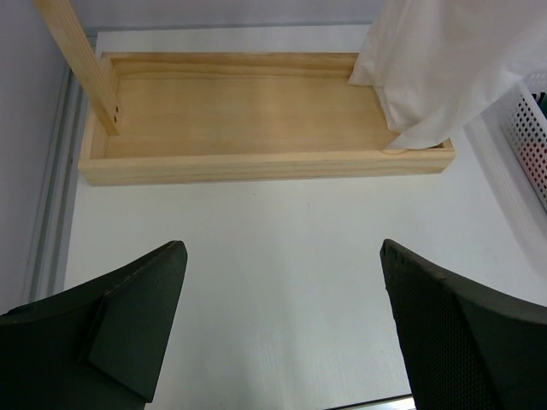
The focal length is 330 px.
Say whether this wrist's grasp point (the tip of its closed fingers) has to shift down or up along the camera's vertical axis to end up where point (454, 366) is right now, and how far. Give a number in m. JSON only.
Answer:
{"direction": "down", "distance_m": 0.022}

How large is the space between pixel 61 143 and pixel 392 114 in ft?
1.887

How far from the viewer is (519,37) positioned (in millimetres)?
349

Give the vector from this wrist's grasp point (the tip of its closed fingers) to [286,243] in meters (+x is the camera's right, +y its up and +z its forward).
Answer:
(0.012, -0.037, 0.339)

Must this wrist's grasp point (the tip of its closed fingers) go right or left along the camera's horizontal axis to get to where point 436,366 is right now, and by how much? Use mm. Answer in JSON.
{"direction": "right", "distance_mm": 45}

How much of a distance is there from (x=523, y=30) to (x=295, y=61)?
1.157ft

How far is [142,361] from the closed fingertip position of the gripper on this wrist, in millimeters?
69

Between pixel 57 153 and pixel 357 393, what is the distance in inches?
23.27

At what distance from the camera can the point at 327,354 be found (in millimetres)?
425

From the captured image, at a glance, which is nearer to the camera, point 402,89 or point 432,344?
point 432,344

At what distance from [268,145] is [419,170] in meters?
0.252

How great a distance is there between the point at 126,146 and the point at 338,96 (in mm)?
384

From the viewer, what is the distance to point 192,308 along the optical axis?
1.437 feet

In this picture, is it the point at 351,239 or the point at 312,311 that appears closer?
the point at 312,311

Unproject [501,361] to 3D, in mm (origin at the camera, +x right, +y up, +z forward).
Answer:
(45, -31, 66)

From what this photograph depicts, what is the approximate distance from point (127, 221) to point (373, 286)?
0.366 m

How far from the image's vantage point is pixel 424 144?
501 millimetres

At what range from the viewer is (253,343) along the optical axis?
424mm

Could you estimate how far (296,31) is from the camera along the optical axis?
71.1 cm

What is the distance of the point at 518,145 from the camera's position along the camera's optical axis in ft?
1.898

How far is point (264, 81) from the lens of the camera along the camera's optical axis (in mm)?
626

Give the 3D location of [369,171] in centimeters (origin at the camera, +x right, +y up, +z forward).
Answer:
(14.8, 5.5, 53.8)

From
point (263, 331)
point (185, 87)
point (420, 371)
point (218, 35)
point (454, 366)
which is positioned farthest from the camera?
point (218, 35)

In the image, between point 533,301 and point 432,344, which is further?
point 533,301

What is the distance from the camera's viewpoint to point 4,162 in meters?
0.462

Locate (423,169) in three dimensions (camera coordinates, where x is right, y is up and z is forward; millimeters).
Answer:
(241, 59, 550)

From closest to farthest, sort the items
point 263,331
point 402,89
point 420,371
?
point 420,371
point 263,331
point 402,89
